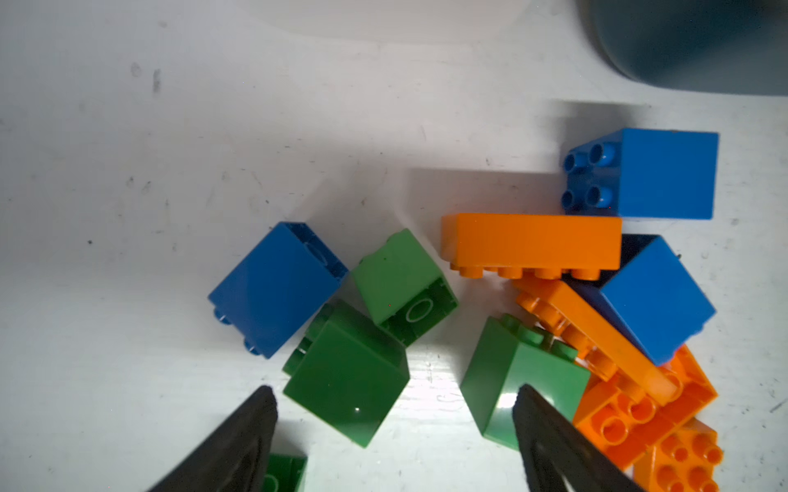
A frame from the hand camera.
Suppose something hits the lighter green brick @ x=511, y=362 on the side opposite the dark green brick @ x=347, y=374. Does the lighter green brick @ x=511, y=362 move right or left in the image?
left
If I put my fingers on the right side of the dark green brick @ x=347, y=374, from the camera's view, are they between the dark green brick @ x=347, y=374 and the lighter green brick @ x=511, y=362?
yes
